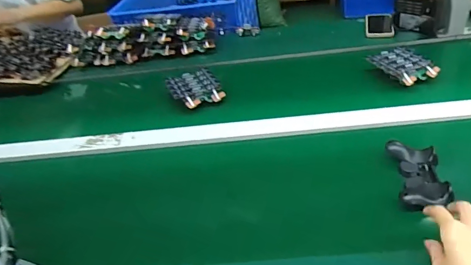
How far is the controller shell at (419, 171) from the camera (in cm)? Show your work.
Edges: (397, 140), (417, 210)
True size: about 12.4 cm
Size in the image = sqrt((417 - 397)^2 + (210 - 140)^2) = 73 px
Focal length: about 370 px
Distance = focal length * true size / size in the image = 370 * 12.4 / 73 = 62.8 cm
